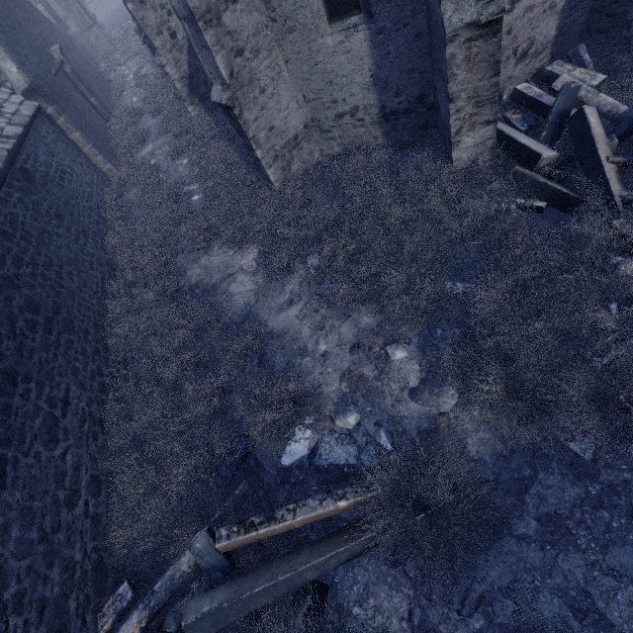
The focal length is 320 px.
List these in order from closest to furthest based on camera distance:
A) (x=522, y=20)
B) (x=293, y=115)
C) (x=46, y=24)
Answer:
(x=522, y=20) → (x=293, y=115) → (x=46, y=24)

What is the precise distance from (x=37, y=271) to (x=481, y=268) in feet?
24.7

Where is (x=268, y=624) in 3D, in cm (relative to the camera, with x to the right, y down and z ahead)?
(-47, 301, 309)

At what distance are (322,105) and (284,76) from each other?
0.86 metres

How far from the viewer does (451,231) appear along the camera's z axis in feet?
15.5

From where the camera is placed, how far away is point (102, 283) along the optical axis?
7430mm

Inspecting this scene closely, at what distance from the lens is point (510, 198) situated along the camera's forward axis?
4.44 metres

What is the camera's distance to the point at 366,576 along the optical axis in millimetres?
3139

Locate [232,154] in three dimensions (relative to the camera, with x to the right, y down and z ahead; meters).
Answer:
(-2.23, -4.32, 8.45)

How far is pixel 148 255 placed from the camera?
7449 millimetres

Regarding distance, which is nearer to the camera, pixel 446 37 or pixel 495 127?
pixel 446 37

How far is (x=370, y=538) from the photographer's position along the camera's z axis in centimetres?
307

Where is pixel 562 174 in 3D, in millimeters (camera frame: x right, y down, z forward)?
(3473, -2006, 4473)

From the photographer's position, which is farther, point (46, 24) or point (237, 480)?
point (46, 24)

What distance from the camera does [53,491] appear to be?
391 centimetres

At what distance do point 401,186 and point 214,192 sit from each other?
4.70m

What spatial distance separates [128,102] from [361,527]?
75.6 feet

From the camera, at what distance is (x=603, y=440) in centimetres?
283

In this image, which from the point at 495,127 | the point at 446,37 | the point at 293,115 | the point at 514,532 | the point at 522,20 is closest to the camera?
the point at 514,532

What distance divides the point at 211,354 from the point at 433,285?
3.58 metres

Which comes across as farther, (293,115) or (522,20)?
(293,115)

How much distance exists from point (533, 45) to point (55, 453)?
9.43 metres

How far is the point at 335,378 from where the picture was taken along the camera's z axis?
4.36 meters
